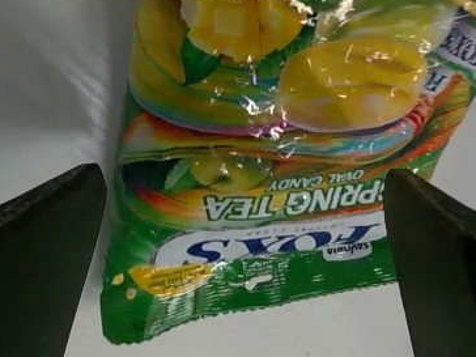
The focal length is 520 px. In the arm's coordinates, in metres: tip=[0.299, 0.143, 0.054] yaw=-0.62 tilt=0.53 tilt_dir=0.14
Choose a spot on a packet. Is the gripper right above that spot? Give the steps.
Packet: pixel (294, 64)
Spot straight below the gripper: (237, 173)
Gap right in the image ≈ 0.015 m
Gap up in the image ≈ 0.035 m
Image right, in the arm's axes = (cos(yaw), sin(yaw)) = (cos(-0.62), sin(-0.62)) = (0.814, -0.581)
Image up, in the arm's axes = (-sin(yaw), cos(yaw)) = (0.581, 0.814)
Move = gap right * image right + gap up * image up = 0.015 * (0.814, -0.581) + 0.035 * (0.581, 0.814) = (0.033, 0.020) m
Target = tip + move = (0.299, 0.143) + (0.033, 0.020) = (0.332, 0.163) m
Distance to move = sqrt(0.033^2 + 0.020^2) = 0.039 m
Lined up (within 0.02 m)? 0.039 >= 0.02, so no
